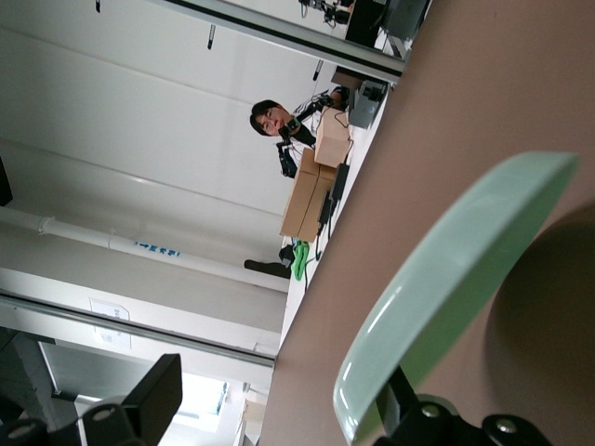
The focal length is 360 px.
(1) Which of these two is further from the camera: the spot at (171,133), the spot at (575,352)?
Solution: the spot at (171,133)
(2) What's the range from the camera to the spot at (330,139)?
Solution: 3.8 feet
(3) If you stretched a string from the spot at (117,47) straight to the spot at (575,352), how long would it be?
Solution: 9.5 feet
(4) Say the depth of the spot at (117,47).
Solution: 7.8 feet
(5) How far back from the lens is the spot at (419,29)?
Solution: 2.2 feet
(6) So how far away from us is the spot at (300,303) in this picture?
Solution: 4.0 feet
